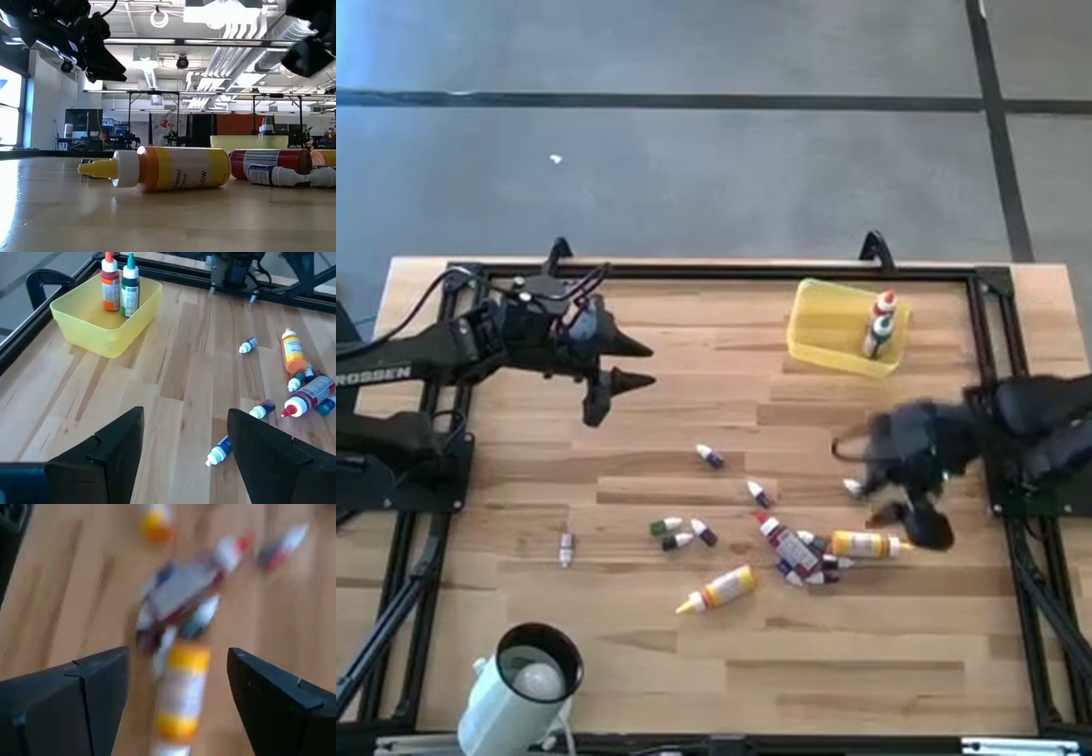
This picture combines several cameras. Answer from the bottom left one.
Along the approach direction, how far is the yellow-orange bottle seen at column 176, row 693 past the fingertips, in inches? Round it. approx. 3 in
